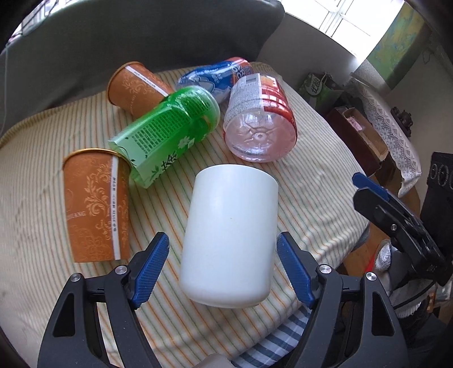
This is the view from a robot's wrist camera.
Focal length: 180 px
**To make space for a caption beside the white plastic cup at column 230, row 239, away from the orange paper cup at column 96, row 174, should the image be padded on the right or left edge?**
right

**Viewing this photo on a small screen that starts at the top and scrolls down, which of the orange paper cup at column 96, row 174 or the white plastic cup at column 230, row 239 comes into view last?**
the white plastic cup

